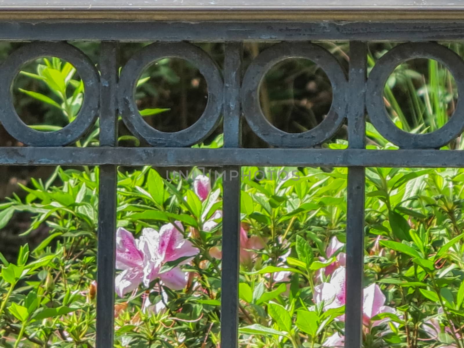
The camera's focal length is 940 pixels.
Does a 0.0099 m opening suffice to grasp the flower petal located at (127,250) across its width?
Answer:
no
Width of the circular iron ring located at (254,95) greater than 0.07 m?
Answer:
yes
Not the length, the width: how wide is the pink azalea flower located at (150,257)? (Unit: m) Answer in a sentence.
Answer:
The estimated width of the pink azalea flower located at (150,257) is 0.086 m.
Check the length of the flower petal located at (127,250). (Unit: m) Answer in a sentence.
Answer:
Measured along its longest side, the flower petal located at (127,250) is about 0.046 m.
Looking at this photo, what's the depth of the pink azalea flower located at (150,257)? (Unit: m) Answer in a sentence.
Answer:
The z-distance from the camera to the pink azalea flower located at (150,257) is 1.012 m.
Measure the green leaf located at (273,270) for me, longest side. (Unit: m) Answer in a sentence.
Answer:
In the real world, the longest dimension of the green leaf located at (273,270) is about 0.059 m.
